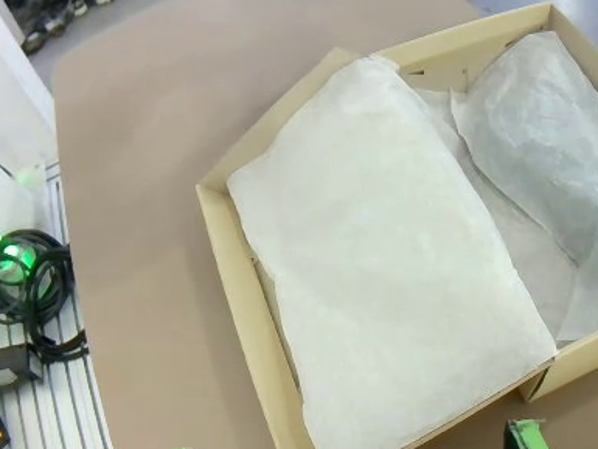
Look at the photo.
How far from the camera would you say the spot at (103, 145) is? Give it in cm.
80 centimeters.
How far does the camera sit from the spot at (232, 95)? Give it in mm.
744 millimeters.
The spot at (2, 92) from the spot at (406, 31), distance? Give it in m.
2.10 meters.
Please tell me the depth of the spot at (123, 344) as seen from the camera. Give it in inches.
23 inches.
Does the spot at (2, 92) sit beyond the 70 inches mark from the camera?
Yes.
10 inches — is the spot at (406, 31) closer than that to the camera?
No.
